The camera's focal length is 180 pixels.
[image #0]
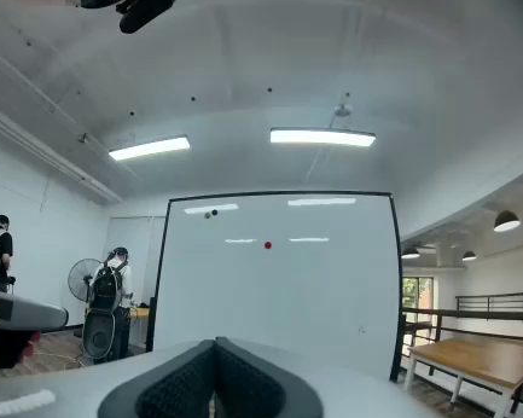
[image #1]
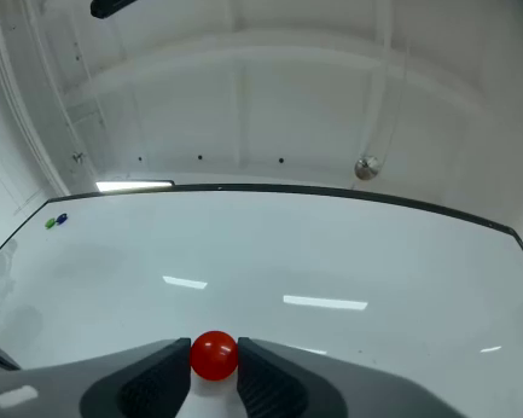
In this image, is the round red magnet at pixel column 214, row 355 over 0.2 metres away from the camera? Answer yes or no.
No.
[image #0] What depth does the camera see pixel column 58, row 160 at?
Around 1.59 metres.
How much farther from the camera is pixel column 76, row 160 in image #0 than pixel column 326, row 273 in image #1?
1.96 metres.
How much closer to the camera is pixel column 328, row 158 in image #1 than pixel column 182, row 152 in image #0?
0.71 metres.
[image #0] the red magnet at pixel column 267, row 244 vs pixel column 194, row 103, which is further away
Pixel column 194, row 103.
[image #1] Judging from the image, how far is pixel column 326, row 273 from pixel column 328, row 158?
Around 2.33 metres.
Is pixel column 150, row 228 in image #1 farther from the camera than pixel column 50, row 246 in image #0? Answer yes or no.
No.
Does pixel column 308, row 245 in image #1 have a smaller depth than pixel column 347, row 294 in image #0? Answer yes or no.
Yes.
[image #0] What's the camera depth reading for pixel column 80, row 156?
Around 2.15 metres.
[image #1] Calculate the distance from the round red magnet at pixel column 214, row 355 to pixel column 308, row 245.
Around 0.13 metres.
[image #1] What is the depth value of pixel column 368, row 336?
Around 0.11 metres.
